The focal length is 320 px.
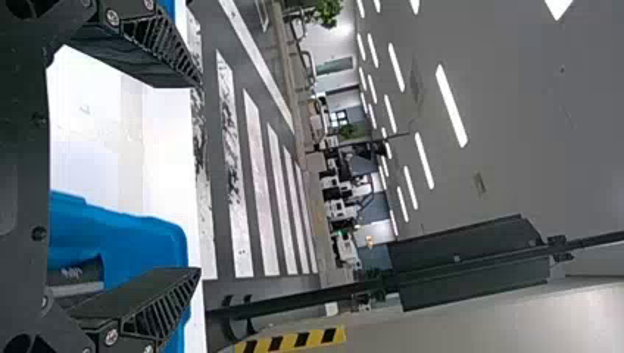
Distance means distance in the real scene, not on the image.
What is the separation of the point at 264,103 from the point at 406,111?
3.636 meters

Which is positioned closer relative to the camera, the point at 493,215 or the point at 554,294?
the point at 554,294

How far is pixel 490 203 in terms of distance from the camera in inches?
159.56

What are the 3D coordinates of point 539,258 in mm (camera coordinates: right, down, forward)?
(1012, 379, 1442)

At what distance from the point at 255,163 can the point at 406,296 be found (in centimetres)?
251.9

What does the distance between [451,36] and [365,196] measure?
6.090m

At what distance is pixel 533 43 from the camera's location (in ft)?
8.409

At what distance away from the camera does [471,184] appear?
179.44 inches

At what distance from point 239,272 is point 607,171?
2.753 m

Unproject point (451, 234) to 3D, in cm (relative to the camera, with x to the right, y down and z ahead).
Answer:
(68.6, 30.5, 163.0)

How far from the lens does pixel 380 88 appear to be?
7.632m

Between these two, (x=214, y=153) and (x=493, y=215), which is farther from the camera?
(x=493, y=215)

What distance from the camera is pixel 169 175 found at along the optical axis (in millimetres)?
561

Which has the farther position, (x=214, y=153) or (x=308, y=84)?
(x=308, y=84)

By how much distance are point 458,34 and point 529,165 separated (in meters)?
1.890

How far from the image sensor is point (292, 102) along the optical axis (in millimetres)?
7426

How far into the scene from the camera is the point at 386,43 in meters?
7.037

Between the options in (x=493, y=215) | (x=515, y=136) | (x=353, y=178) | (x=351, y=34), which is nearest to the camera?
(x=515, y=136)

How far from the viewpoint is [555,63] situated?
2361 mm

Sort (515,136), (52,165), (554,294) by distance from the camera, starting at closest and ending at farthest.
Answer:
1. (52,165)
2. (554,294)
3. (515,136)

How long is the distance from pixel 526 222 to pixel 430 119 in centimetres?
457.1

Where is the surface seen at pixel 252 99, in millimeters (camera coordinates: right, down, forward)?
(-854, -1004, 4225)

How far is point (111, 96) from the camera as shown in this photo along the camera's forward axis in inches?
17.96
